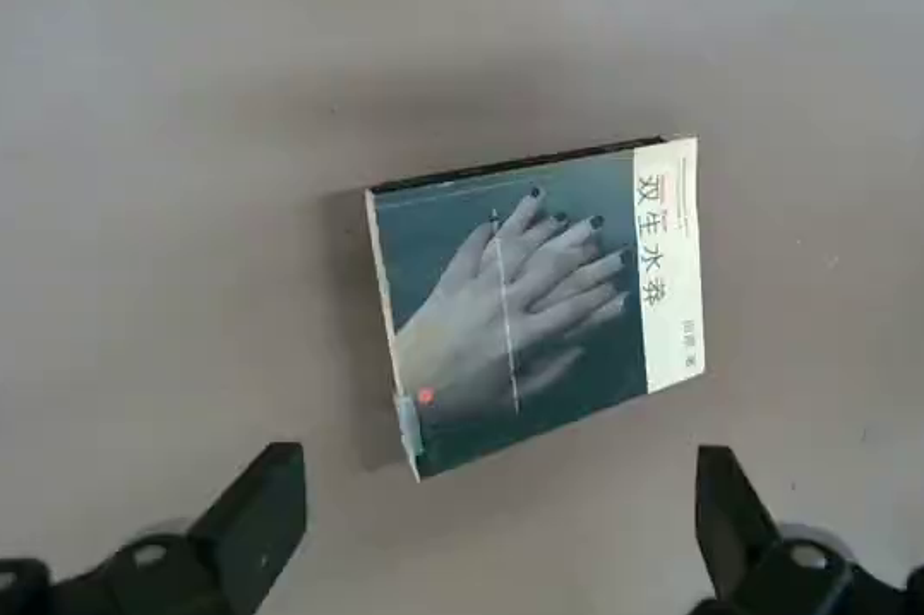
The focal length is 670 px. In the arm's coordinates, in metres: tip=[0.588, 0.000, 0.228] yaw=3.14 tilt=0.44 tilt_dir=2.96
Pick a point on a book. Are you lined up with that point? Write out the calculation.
Book: at (539, 280)
Spot straight below the gripper: (354, 254)
Offset right in the image ≈ 0.100 m
Offset up in the image ≈ -0.020 m
Image right, in the arm's axes = (cos(yaw), sin(yaw)) = (cos(3.14), sin(3.14)) = (-1.000, 0.002)
Image up, in the arm's axes = (-sin(yaw), cos(yaw)) = (-0.002, -1.000)
Move = offset right × image right + offset up × image up = 0.100 × (-1.000, 0.002) + (-0.020) × (-0.002, -1.000) = (-0.100, 0.020) m
Target = tip + move = (0.588, 0.000) + (-0.100, 0.020) = (0.488, 0.020) m
Distance to move = √((-0.100)² + 0.020²) = 0.102 m
Lined up (within 0.02 m)? 0.102 ≥ 0.02, so no
